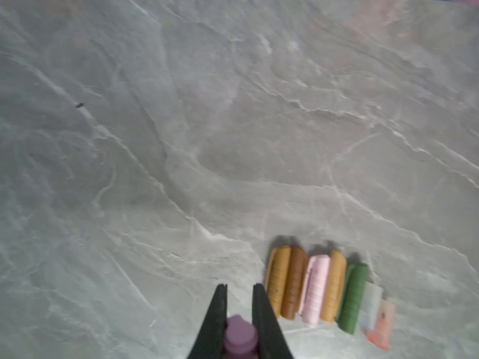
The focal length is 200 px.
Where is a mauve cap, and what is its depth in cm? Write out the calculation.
Position in the image: (242, 337)
Edge pixels: (223, 336), (257, 336)
Apparent size = 257 − 223 = 34 px
Actual size ≈ 1.1 cm
Depth = focal length × actual size / apparent size = 200 × 1.1 / 34 = 6.5 cm
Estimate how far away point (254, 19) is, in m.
0.233
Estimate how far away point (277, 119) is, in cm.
21.4
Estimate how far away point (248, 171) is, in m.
0.204
